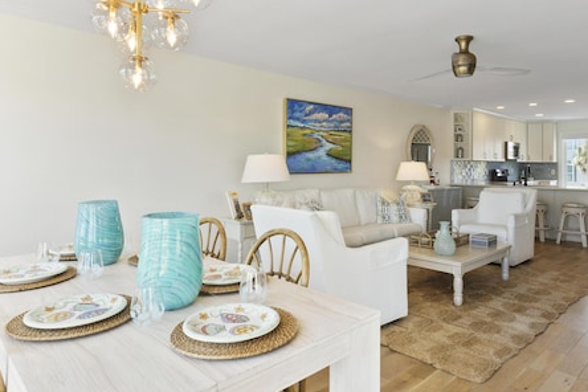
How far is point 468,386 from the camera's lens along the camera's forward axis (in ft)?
7.74

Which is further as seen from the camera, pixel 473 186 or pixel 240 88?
pixel 473 186

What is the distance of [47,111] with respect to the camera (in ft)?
10.8

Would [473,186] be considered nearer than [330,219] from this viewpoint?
No

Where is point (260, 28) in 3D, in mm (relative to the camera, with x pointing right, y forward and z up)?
(-275, 3343, 1392)

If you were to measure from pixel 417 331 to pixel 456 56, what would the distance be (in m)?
2.23

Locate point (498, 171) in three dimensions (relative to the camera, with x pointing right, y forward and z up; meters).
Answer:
(4.54, 8.80, 0.55)

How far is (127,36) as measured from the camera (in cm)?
198

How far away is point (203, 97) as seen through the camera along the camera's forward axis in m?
4.20

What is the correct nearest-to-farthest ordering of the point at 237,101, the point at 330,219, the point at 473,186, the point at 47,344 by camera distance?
1. the point at 47,344
2. the point at 330,219
3. the point at 237,101
4. the point at 473,186

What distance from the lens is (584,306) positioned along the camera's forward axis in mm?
3502

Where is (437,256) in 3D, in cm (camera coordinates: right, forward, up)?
(132, 375, -55)

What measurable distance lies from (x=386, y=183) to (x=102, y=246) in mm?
4971

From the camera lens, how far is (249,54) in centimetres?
416

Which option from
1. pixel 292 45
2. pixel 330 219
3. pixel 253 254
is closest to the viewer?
pixel 253 254

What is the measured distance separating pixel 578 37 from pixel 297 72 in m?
2.85

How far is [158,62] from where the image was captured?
384 centimetres

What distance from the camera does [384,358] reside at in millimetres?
2706

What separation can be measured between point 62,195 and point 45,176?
189mm

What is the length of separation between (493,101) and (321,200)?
12.3 ft

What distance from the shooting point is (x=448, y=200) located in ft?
22.9

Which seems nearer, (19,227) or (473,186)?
(19,227)

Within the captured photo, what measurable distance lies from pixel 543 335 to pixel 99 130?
382 centimetres
